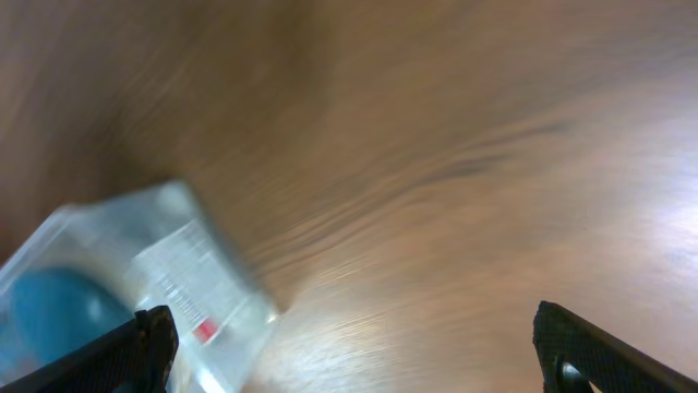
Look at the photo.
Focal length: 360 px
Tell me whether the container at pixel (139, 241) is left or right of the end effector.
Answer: left
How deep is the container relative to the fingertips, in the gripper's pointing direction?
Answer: approx. 0.144 m
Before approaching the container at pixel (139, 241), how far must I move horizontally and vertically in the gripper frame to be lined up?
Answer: 0.150 m left, then 0.065 m down
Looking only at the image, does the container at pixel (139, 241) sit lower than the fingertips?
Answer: no
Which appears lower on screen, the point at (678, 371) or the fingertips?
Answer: the point at (678, 371)
